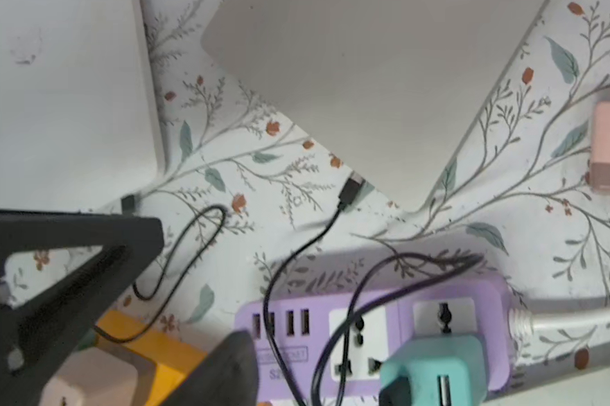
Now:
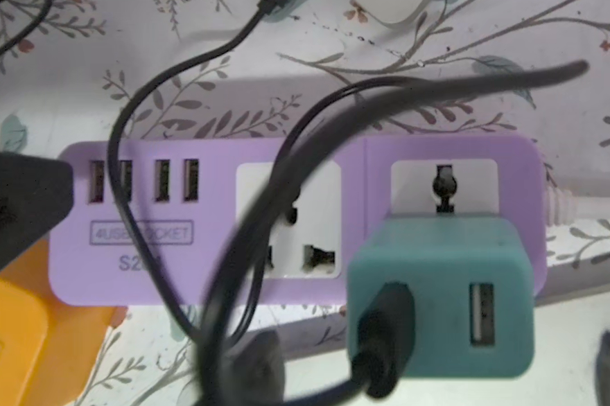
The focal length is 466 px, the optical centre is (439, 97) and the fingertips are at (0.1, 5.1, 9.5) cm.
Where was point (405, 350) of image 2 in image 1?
out of view
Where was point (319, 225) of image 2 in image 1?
[375, 345]
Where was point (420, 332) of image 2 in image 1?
[414, 403]
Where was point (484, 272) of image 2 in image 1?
[446, 369]
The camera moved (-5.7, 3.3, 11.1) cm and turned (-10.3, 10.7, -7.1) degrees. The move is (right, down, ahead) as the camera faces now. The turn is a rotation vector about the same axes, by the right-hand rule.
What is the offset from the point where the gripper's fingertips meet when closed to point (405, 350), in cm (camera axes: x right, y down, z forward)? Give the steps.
In image 1: out of view, so can't triangulate
Depth ≈ 8.9 cm
Right of the camera ≈ -0.6 cm
Down from the camera ≈ 4.5 cm
Offset = (right, down, depth) - fingertips = (-0.6, 4.5, 8.9) - (0.1, 5.1, 9.5) = (-0.7, -0.6, -0.6) cm
Between the fingers? yes
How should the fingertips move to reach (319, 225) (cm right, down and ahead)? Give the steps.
In image 1: (375, 345)
Lens distortion: small
With the camera's turn undone = (375, 345) rotated by (10.3, -10.7, 7.1) degrees = (266, 240)
Shift in x = 266 - 319 = -53 px
Pixels from centre = 266 - 439 = -173 px
Depth = (focal length × move right - pixels from centre × move ahead) / shift = (466 × (-5.7) - (-173) × 11.1) / (-53) = (-2656.2 - (-1920.3)) / (-53) = -735.9 / (-53) = 13.9 cm
Right of the camera ≈ -3.6 cm
Down from the camera ≈ 3.6 cm
Offset = (right, down, depth) - fingertips = (-3.6, 3.6, 13.9) - (0.1, 5.1, 9.5) = (-3.7, -1.5, 4.4) cm
Between the fingers? no
